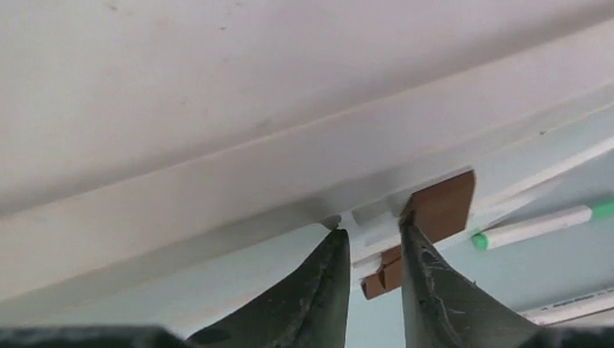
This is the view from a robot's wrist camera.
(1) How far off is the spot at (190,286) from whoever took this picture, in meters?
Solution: 0.133
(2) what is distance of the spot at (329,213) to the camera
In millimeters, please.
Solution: 122
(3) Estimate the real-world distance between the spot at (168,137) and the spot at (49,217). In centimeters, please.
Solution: 2.9
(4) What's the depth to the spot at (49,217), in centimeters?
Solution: 10.5
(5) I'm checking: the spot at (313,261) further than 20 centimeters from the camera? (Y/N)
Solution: N
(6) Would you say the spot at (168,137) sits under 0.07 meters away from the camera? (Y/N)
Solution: N
